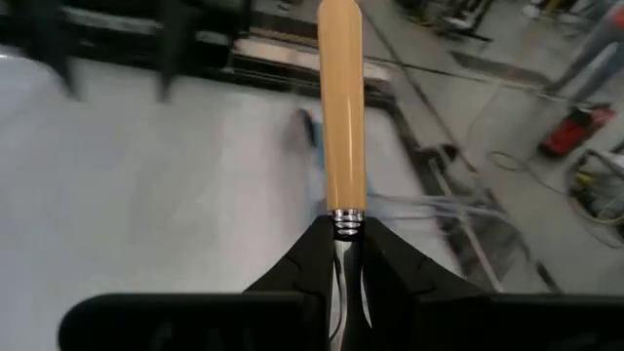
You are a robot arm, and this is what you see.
The camera sees pixel (110, 255) at a depth of 274 millimeters.
The distance between the camera and pixel (551, 266) comes out to 1634 millimeters.
Looking at the orange handle located at (340, 107) and pixel (236, 300), what sits nearer the lens is pixel (236, 300).
Judging by eye, pixel (56, 85) is 404 millimeters from the camera.
From the camera's viewpoint, the farther of pixel (266, 198) and pixel (521, 162) is pixel (521, 162).
The distance separating pixel (223, 159) and the orange handle located at (340, 107) is roughly 307 millimeters.
From the lens, pixel (223, 159) is about 391 millimeters away.
